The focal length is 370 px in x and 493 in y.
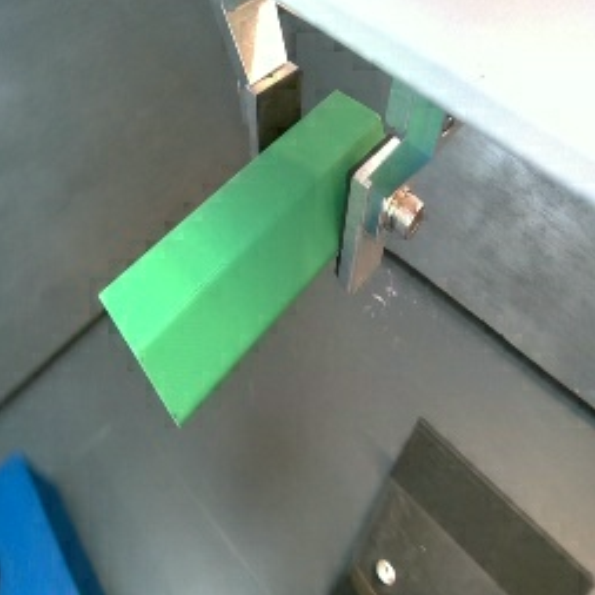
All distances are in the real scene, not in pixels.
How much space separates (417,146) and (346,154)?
1.28 inches

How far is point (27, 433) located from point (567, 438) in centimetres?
42.9

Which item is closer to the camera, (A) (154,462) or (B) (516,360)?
(A) (154,462)

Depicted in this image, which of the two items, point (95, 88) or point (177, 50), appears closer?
point (95, 88)

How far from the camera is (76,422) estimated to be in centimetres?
27.8

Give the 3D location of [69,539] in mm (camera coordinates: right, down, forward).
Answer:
(-140, 112, 220)

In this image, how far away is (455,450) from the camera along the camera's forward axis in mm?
254

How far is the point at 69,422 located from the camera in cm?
27.8

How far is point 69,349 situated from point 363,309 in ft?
0.855

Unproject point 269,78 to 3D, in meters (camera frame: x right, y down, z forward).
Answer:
(-0.011, -0.063, 0.141)

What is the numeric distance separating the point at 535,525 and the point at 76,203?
15.04 inches

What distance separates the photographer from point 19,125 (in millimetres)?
277

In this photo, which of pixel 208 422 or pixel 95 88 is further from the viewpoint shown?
pixel 95 88

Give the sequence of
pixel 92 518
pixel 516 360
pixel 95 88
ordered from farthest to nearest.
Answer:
pixel 516 360 > pixel 95 88 > pixel 92 518

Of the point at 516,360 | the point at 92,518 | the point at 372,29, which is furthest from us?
the point at 516,360

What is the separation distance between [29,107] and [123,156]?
0.234 ft

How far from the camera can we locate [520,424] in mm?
307

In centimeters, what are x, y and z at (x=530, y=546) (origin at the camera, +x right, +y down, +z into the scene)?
(14.8, 11.9, 23.5)

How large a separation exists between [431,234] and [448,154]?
5.9 cm

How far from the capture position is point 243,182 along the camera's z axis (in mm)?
132

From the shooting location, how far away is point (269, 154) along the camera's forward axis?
5.52 inches

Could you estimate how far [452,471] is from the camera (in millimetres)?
253

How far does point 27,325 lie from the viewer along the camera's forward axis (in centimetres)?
28.3
